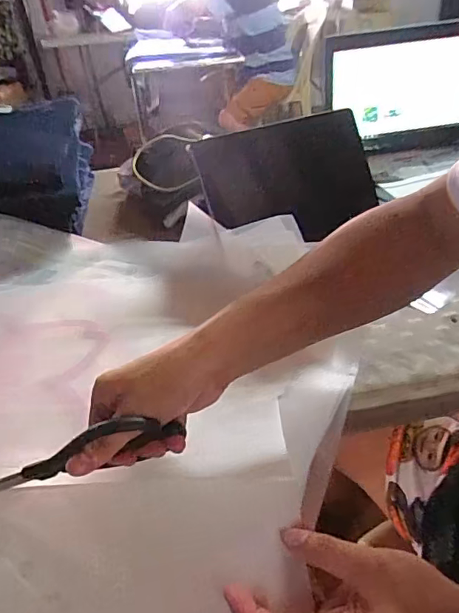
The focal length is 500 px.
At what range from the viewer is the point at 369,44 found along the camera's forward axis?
88.6cm

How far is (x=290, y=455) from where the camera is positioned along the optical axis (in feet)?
1.366

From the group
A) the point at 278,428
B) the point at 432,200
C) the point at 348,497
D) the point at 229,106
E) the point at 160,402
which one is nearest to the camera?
the point at 160,402

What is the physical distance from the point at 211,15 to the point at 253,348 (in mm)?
2665

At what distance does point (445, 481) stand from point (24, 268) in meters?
0.630

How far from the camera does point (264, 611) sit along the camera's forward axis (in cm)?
29.5

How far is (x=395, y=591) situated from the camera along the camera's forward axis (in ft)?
0.915

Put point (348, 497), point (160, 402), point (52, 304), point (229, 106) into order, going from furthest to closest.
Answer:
point (229, 106) > point (348, 497) > point (52, 304) > point (160, 402)

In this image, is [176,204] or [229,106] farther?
[229,106]

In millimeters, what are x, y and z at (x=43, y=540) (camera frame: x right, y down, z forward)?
(-132, 167, 357)

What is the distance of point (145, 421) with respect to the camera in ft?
1.121

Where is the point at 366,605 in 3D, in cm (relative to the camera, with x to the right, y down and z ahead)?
(7.7, 16.8, 27.4)

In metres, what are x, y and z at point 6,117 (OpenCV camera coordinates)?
(-0.379, -0.320, 0.865)

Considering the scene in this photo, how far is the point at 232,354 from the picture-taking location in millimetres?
367

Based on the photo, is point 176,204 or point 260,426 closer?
point 260,426

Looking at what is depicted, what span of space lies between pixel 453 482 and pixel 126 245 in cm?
52.8

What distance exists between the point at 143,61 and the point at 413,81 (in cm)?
172.5

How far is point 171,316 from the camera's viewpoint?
586 millimetres

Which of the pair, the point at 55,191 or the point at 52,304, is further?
the point at 55,191

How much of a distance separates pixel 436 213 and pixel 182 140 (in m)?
0.567

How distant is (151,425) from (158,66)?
2.348 m

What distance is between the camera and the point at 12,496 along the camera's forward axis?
0.370 m

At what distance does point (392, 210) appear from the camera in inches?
15.36
